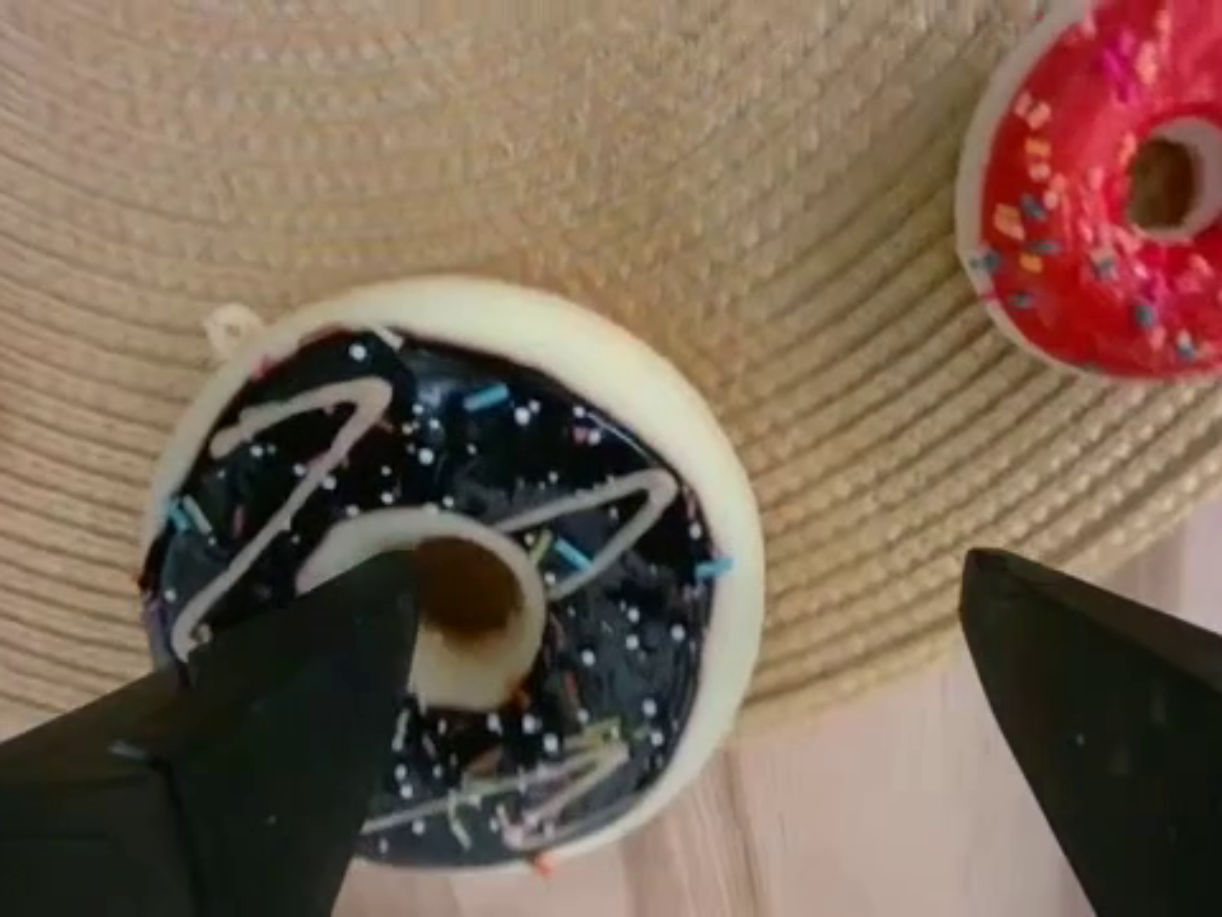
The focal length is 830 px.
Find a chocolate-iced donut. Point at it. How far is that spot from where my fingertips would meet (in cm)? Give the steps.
Where the fingertips would meet: at (713, 597), depth ~ 10.9 cm
Chocolate-iced donut: at (441, 421), depth ~ 9.4 cm
Ahead = object depth - fingertip depth = 9.4 - 10.9 = -1.5 cm
Right of the fingertips ~ -3.2 cm
Down from the fingertips ~ -2.2 cm
Straight-line distance = sqrt(ahead**2 + right**2 + down**2) = sqrt((-1.5)**2 + (-3.2)**2 + (-2.2)**2) = 4.2 cm
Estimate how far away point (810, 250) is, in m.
0.12
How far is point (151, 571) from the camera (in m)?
0.10
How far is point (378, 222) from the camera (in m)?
0.11
